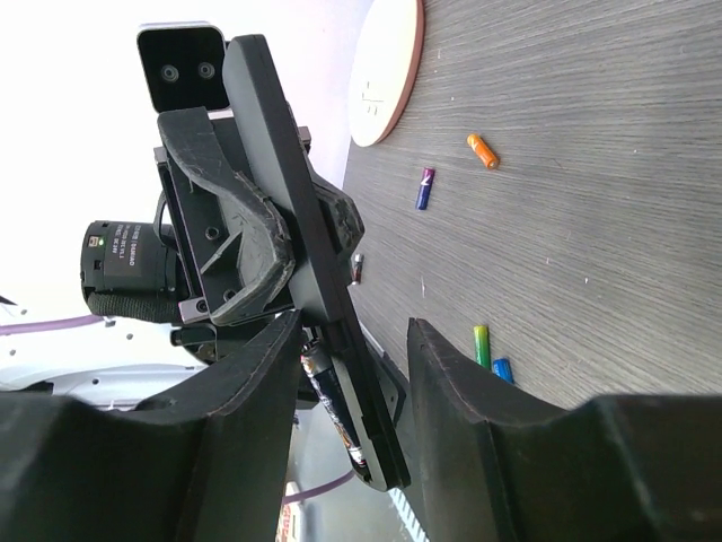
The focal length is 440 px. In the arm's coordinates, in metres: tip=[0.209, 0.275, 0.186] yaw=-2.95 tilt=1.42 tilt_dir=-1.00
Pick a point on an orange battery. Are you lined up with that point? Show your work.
Orange battery: pixel (487, 157)
Where the gripper would land if lowered straight down: (690, 347)
Gap right in the image ~ -0.115 m
Gap up in the image ~ 0.163 m
Image right, in the arm's axes = (cos(yaw), sin(yaw)) = (cos(-2.95), sin(-2.95)) = (-0.982, -0.190)
Image up, in the arm's axes = (-sin(yaw), cos(yaw)) = (0.190, -0.982)
Move = gap right * image right + gap up * image up = -0.115 * (-0.982, -0.190) + 0.163 * (0.190, -0.982) = (0.144, -0.138) m
Goal = tip + move = (0.209, 0.275) + (0.144, -0.138) = (0.353, 0.137) m
Length of the move = sqrt(0.144**2 + (-0.138)**2) = 0.199 m
Lined up (within 0.02 m)? 0.199 >= 0.02, so no
